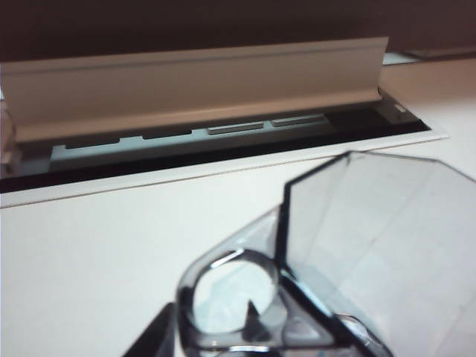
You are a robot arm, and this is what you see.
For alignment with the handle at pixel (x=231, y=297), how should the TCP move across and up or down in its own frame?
Right: 0.2 centimeters, down: 6.9 centimeters.
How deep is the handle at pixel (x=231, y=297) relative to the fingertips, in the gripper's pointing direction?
Approx. 6.8 centimeters.
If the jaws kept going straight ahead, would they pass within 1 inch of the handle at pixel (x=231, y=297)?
No.
